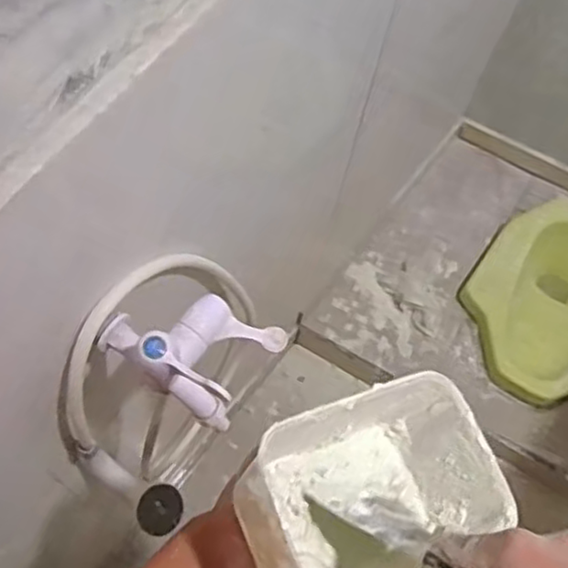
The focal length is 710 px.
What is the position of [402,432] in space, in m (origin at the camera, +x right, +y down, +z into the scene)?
(0.084, 0.109, 0.517)

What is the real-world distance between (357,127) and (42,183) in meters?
0.625

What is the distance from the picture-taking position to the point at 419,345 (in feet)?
4.853

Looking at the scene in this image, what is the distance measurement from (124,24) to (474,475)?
1.192ft

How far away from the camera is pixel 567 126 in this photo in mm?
1603

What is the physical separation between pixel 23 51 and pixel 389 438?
35.0 cm

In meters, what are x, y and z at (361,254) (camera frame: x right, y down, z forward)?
(0.157, -0.057, 1.553)

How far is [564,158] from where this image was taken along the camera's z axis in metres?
1.650

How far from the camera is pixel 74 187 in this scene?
18.33 inches

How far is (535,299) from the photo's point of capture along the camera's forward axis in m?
1.634

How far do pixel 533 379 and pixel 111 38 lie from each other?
1.225 meters

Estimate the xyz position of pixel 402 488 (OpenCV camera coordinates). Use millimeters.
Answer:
(82, 146, 500)

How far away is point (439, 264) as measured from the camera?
154.7 centimetres

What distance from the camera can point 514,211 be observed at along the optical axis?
1632 mm

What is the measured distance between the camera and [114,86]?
0.440 metres

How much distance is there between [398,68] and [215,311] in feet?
1.889

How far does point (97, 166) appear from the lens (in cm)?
47.5

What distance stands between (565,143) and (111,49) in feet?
4.558
